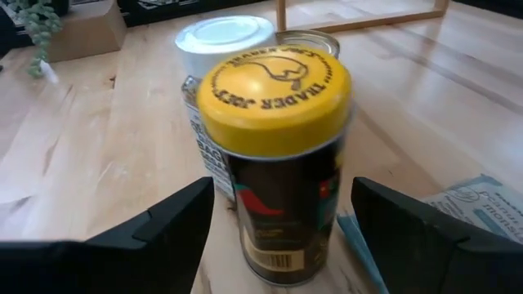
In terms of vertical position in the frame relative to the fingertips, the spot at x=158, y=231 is further down.
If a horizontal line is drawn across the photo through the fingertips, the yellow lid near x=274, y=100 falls above it.
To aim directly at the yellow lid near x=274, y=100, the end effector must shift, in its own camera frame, up.
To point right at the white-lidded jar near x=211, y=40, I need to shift 0.031 m to the left and 0.059 m up.
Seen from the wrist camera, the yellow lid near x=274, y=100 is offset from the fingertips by 0.007 m to the left.
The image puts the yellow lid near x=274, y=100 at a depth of 0.072 m.
